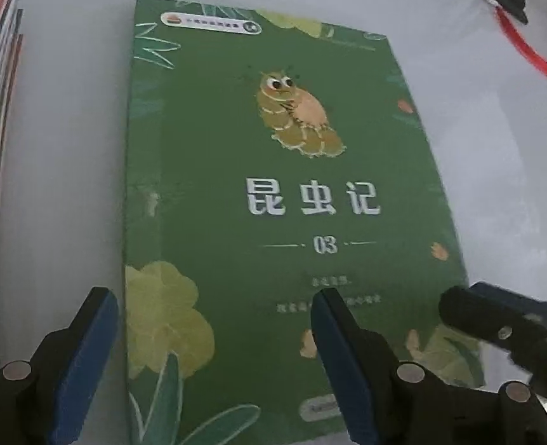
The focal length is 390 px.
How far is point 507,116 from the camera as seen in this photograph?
27.4 cm

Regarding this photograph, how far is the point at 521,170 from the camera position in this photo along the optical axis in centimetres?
25.3

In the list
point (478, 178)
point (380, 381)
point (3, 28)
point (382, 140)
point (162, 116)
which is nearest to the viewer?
point (380, 381)

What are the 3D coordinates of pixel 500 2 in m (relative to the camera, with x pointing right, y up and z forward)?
(0.298, 0.259, 0.371)

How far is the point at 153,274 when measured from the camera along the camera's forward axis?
0.447 ft

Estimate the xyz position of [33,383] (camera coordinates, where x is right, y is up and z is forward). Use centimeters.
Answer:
(-4.8, -3.5, 6.5)

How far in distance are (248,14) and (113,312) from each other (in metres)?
0.18

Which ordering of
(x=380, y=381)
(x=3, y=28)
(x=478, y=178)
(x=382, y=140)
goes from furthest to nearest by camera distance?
1. (x=478, y=178)
2. (x=382, y=140)
3. (x=3, y=28)
4. (x=380, y=381)

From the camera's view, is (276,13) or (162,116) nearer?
(162,116)

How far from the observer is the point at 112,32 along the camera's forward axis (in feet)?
0.57

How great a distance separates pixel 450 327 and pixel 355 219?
0.240 feet

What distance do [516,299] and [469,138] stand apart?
0.390 feet

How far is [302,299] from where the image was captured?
0.15 m

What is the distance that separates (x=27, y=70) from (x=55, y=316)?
0.12 meters

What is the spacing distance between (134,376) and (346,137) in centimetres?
14.5

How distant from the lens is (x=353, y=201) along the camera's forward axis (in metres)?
0.18

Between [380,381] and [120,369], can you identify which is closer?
[380,381]

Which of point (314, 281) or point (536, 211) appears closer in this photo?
point (314, 281)

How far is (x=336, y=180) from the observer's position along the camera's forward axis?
180mm

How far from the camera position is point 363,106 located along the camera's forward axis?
205 mm

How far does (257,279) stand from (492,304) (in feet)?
0.33

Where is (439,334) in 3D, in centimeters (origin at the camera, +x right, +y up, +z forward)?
(8.1, -5.4, 17.0)

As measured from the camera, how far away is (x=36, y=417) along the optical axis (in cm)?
6.0
